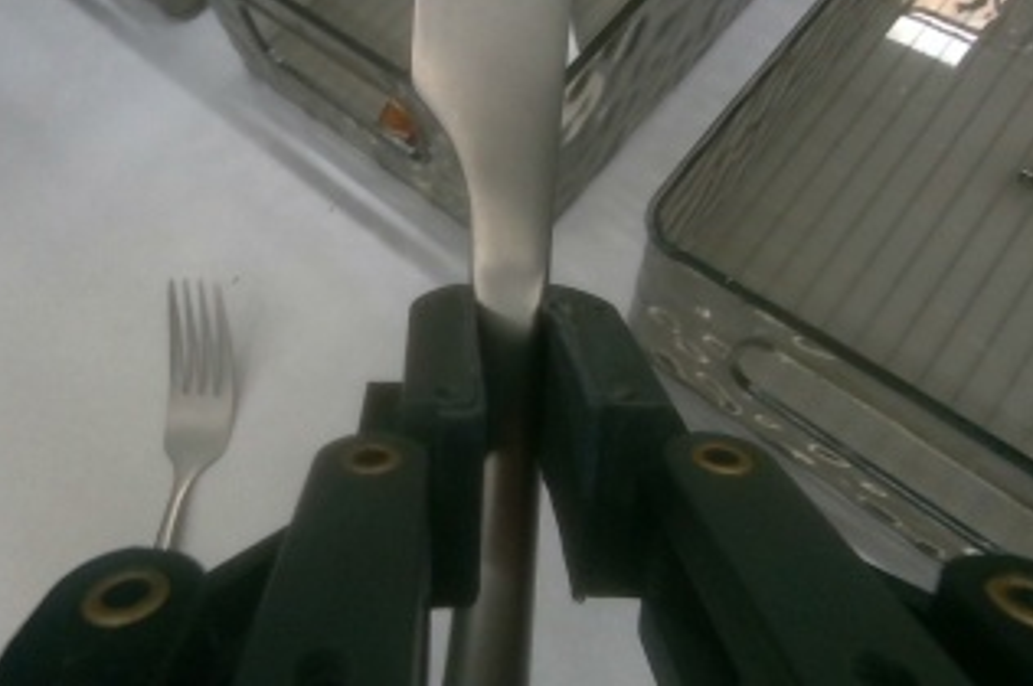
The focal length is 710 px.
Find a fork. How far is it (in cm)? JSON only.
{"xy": [201, 406], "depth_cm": 24.4}
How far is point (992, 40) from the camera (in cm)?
25.9
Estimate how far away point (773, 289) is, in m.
0.233
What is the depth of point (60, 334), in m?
0.263
